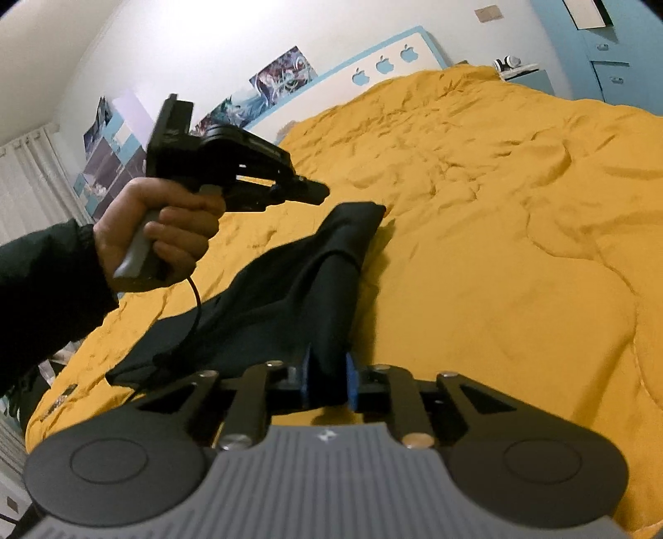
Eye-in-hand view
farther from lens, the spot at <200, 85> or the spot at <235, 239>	spot at <200, 85>
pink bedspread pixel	No pink bedspread in view.
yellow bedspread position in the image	<497, 207>
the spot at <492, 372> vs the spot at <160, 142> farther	spot at <160, 142>
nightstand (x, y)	<526, 75>
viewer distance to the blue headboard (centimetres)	150
